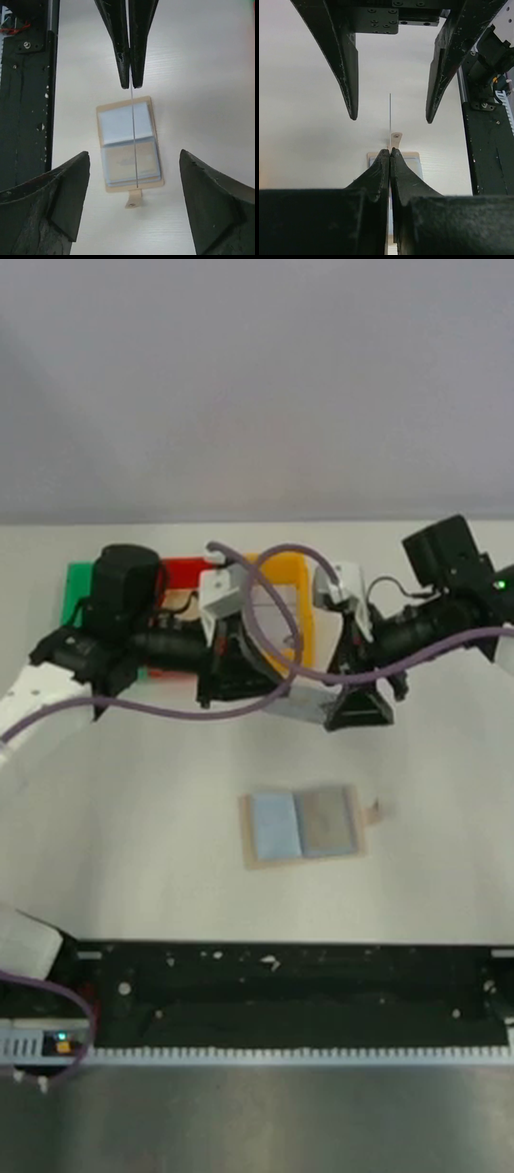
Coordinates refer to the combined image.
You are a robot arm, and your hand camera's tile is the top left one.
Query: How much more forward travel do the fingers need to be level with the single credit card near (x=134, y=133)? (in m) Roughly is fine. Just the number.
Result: 0.15
